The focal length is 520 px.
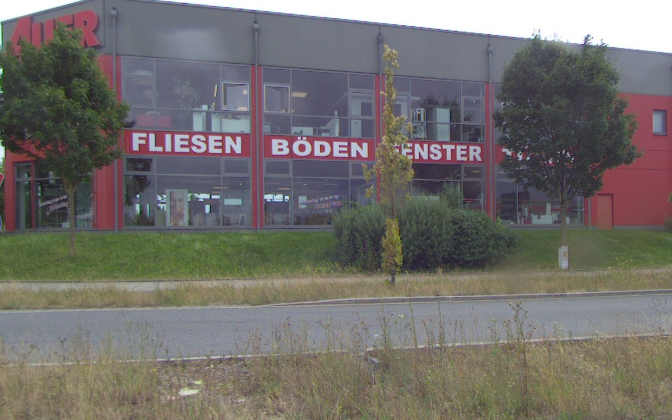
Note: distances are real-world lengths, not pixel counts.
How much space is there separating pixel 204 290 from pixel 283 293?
280 centimetres

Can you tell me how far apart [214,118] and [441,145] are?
40.9 ft

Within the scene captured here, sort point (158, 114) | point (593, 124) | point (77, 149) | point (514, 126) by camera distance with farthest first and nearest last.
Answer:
point (158, 114) → point (514, 126) → point (593, 124) → point (77, 149)

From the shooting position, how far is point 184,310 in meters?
9.61

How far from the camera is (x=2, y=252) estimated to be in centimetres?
1880

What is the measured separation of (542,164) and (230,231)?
15.1 meters

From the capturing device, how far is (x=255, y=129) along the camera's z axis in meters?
26.4

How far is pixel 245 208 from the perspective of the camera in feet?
91.3

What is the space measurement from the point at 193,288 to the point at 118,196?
1394 cm

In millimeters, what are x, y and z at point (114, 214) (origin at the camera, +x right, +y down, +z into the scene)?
(-10463, 235, 24556)

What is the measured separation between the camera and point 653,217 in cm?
3307

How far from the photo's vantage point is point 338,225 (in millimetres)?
19979

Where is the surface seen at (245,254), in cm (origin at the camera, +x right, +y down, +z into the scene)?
(-329, 155, 1879)

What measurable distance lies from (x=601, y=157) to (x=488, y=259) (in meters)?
7.34

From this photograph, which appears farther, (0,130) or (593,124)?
(593,124)

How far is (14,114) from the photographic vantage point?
17064 mm

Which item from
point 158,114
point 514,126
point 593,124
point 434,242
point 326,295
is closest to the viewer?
point 326,295

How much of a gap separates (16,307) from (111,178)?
1564cm

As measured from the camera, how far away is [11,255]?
60.2 feet

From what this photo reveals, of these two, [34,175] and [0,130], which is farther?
[34,175]

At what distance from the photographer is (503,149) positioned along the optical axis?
3037 centimetres

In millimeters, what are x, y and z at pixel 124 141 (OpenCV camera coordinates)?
(-10083, -3111, 24912)
